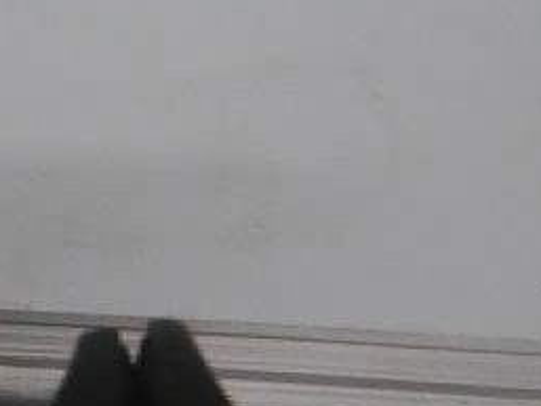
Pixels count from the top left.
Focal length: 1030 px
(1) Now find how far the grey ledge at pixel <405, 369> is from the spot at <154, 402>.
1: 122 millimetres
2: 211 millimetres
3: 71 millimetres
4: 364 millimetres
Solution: 1
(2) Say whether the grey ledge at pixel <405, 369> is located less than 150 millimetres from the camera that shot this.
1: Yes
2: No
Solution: 2
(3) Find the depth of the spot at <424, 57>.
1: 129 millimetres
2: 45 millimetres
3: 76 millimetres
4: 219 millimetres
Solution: 4
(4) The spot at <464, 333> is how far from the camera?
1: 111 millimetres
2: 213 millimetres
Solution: 2
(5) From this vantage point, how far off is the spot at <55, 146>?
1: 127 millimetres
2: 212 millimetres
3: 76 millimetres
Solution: 2
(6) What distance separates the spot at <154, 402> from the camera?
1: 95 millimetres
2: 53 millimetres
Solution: 1
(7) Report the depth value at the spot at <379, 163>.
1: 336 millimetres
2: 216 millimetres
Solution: 2
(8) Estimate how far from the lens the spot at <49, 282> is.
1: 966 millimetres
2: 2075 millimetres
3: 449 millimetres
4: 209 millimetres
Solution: 4
